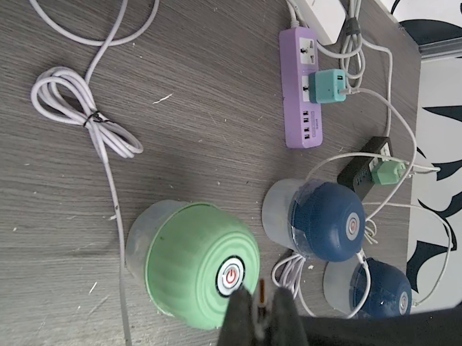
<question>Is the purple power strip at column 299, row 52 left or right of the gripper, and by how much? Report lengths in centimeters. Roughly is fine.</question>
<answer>6 cm to the right</answer>
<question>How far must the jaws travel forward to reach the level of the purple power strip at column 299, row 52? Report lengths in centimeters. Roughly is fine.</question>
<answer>37 cm</answer>
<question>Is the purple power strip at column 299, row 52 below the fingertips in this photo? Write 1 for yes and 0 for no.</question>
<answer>0</answer>
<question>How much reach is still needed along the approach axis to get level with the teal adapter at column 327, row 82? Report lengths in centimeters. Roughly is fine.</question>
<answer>34 cm</answer>
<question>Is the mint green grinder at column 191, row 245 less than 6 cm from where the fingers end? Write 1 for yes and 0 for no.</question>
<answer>0</answer>
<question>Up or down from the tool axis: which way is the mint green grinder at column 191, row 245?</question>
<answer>down</answer>
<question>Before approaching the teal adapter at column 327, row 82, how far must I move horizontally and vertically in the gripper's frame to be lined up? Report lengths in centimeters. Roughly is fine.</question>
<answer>10 cm to the right, then 5 cm down</answer>
